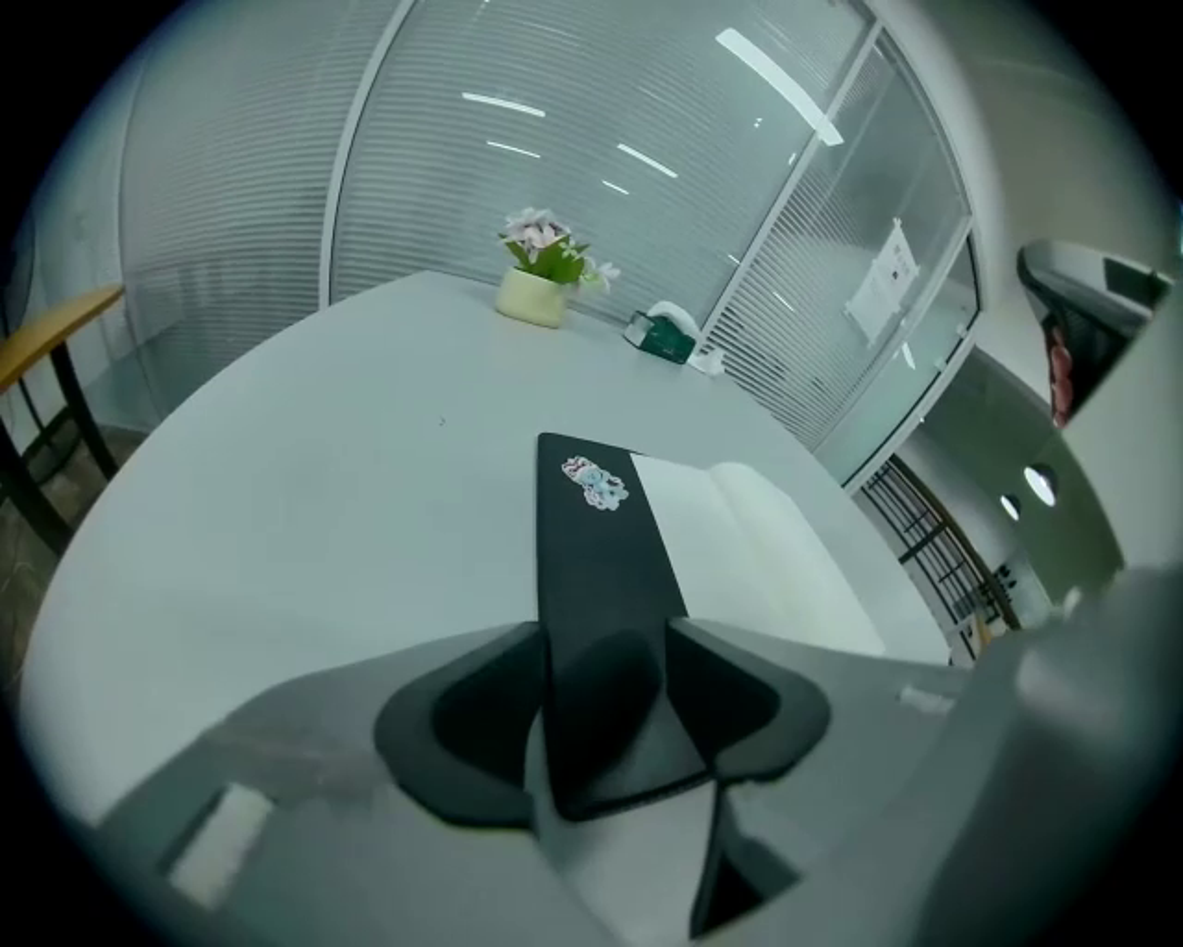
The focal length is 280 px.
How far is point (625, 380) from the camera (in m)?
0.375
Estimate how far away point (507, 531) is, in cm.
13.3
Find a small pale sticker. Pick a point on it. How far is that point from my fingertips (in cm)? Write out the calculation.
Where the fingertips would meet: at (613, 604), depth ~ 11.0 cm
Small pale sticker: at (592, 481), depth ~ 17.7 cm
Forward = object depth - fingertip depth = 17.7 - 11.0 = 6.7 cm
Right of the fingertips ~ -0.9 cm
Down from the fingertips ~ -5.0 cm
Distance = sqrt(forward**2 + right**2 + down**2) = sqrt(6.7**2 + (-0.9)**2 + (-5.0)**2) = 8.4 cm
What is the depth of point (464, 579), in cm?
10.7
